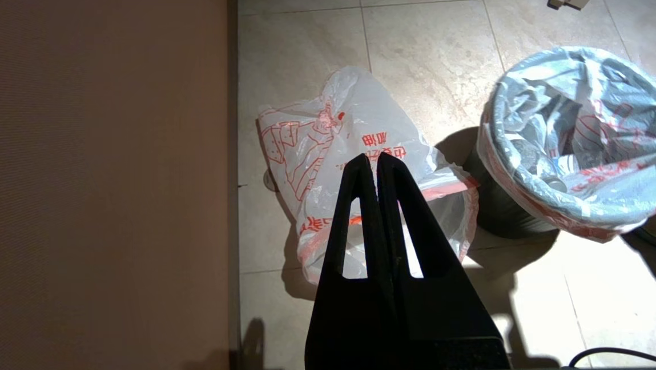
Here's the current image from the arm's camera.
deeper of pixel column 210, row 114 and pixel column 48, row 12 - pixel column 210, row 114
3D distance between the bin at column 498, row 211 and pixel column 12, row 357 - 62.2 cm
the bin at column 498, row 211 camera distance - 61.8 cm
